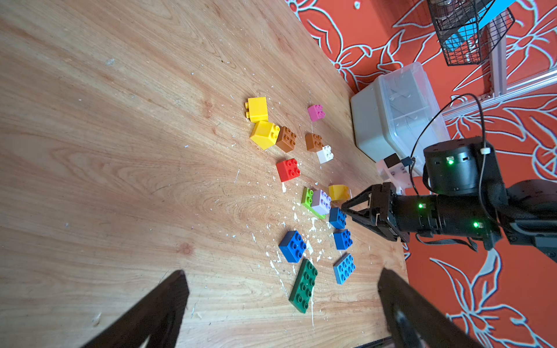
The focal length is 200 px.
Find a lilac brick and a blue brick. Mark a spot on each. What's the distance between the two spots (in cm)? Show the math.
Lilac brick: at (322, 199), depth ≈ 35.9 cm
Blue brick: at (292, 247), depth ≈ 28.9 cm
Gap in the image plane ≈ 8.0 cm
Depth gap = 35.9 - 28.9 = 7.0 cm
Straight-line distance = √(gap in the image plane² + depth gap²) = √(8.0² + 7.0²) = 10.6 cm
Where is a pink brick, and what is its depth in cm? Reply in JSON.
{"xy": [316, 111], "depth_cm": 45.1}
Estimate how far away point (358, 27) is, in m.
0.58
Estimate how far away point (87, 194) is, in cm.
16.5
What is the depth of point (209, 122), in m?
0.27
